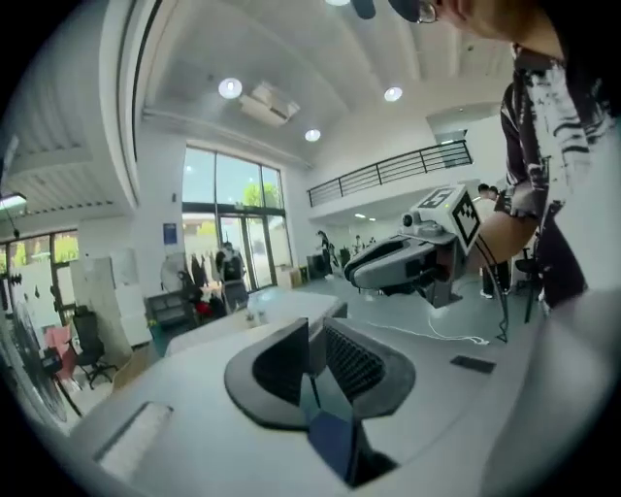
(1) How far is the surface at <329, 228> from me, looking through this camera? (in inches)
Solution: The depth is 298.6 inches.
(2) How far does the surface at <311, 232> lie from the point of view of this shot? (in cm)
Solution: Its depth is about 652.5 centimeters.
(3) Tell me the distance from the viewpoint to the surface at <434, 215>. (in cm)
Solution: The depth is 16.3 centimeters.
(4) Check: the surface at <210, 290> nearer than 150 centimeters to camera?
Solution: Nope.
